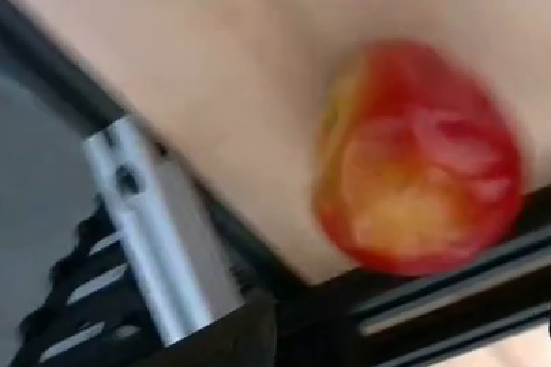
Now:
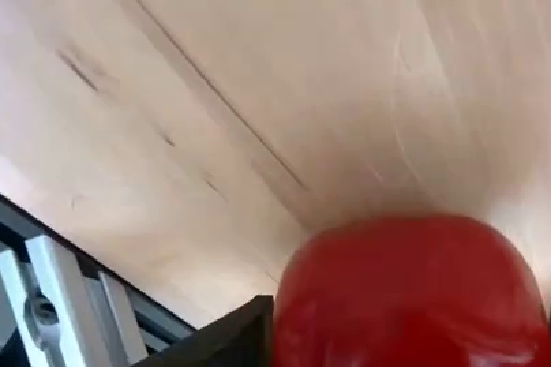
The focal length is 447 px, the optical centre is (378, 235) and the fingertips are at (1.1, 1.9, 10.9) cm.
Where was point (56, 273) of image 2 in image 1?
[139, 147]
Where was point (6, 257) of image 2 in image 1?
[94, 139]
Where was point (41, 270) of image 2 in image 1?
[126, 146]
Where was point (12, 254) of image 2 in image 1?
[100, 136]
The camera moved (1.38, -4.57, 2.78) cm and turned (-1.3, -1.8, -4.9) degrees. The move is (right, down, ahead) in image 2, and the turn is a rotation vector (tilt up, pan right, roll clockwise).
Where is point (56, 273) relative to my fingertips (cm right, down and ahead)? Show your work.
Same point in image 1: (139, 147)
Lens distortion: small
Without the rotation = (139, 147) rotated by (1.3, 1.8, 4.9) degrees = (164, 119)
Shift in y = 119 − 273 = -154 px
Pixels from centre = 119 − 235 = -116 px
Depth = (focal length × move down − pixels from centre × move ahead) ÷ shift = (447 × (-4.57) − (-116) × 2.78) ÷ (-154) = (-2042.79 − (-322.48)) ÷ (-154) = -1720.31 ÷ (-154) = 11.2 cm
Right of the camera = (x − centre x) × depth ÷ focal length = (56 − 378) × 11.2 ÷ 447 = -8.1 cm
Down from the camera = (y − centre y) × depth ÷ focal length = (273 − 235) × 11.2 ÷ 447 = 1.0 cm
From the fingertips = (right, down, depth) − fingertips = (-8.1, 1.0, 11.2) − (1.1, 1.9, 10.9) = (-9.2, -0.9, 0.3) cm
If I closed now, would that point be between the fingertips? no
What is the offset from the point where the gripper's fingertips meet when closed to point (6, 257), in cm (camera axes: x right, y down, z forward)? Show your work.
Same point in image 1: (94, 139)
Lens distortion: small
Without the rotation = (94, 139) rotated by (1.3, 1.8, 4.9) degrees = (121, 107)
Shift in y = 107 − 257 = -150 px
Pixels from centre = 107 − 235 = -128 px
Depth = (focal length × move down − pixels from centre × move ahead) ÷ shift = (447 × (-4.57) − (-128) × 2.78) ÷ (-150) = (-2042.79 − (-355.84)) ÷ (-150) = -1686.95 ÷ (-150) = 11.2 cm
Right of the camera ≈ -9.5 cm
Down from the camera ≈ 0.6 cm
From the fingertips = (right, down, depth) − fingertips = (-9.5, 0.6, 11.2) − (1.1, 1.9, 10.9) = (-10.6, -1.3, 0.3) cm
If I closed now, would that point be between the fingertips? no
